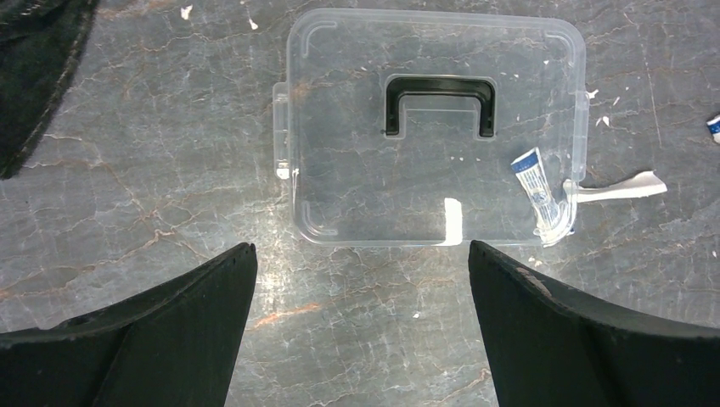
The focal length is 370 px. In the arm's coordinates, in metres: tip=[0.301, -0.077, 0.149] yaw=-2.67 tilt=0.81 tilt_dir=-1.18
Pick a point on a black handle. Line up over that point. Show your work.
Black handle: at (406, 85)
Going straight down, the gripper lands at: (349, 214)
Gap right in the image ≈ 0.040 m
Gap up in the image ≈ 0.093 m
Image right, in the arm's axes = (cos(yaw), sin(yaw)) = (cos(-2.67), sin(-2.67)) = (-0.891, -0.454)
Image up, in the arm's axes = (-sin(yaw), cos(yaw)) = (0.454, -0.891)
Move = gap right · image right + gap up · image up = 0.040 · (-0.891, -0.454) + 0.093 · (0.454, -0.891) = (0.007, -0.101) m
Target = tip + move = (0.301, -0.077) + (0.007, -0.101) = (0.308, -0.178) m
Distance to move = √(0.007² + (-0.101)²) = 0.101 m
Lined up before moving (within 0.02 m)? 0.101 ≥ 0.02, so no
